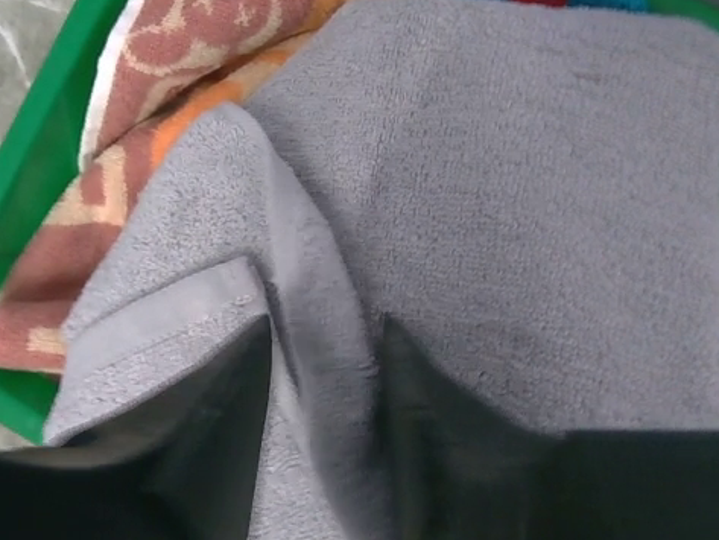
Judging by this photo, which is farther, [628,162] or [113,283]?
[113,283]

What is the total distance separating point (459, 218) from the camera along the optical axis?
0.472 ft

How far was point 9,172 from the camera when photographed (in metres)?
0.215

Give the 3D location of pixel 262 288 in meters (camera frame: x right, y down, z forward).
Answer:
(-0.026, 0.005, 0.160)

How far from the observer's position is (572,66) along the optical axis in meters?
0.155

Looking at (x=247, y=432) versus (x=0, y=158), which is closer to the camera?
(x=247, y=432)

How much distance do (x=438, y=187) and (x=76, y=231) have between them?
0.161m

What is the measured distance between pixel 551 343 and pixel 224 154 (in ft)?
0.337

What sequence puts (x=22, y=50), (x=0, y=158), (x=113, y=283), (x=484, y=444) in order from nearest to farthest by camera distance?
(x=484, y=444)
(x=113, y=283)
(x=0, y=158)
(x=22, y=50)

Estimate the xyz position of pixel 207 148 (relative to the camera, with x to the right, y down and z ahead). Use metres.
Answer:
(-0.045, -0.036, 0.175)

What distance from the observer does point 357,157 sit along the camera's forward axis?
0.153 m

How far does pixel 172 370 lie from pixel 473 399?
0.104 metres

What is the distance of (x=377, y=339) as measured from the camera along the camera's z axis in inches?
5.58

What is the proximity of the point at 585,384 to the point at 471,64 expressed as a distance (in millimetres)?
85

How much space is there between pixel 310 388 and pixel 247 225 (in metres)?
0.050

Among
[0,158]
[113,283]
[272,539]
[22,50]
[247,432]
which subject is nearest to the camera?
[247,432]

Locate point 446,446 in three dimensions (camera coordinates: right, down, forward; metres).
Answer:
(0.010, 0.021, 0.073)

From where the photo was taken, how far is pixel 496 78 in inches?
6.11

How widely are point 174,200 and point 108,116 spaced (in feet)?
0.232

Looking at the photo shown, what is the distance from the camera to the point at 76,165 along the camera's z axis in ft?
0.780

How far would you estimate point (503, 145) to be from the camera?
0.488 feet

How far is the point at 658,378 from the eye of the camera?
0.428 feet

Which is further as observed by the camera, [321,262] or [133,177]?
[133,177]
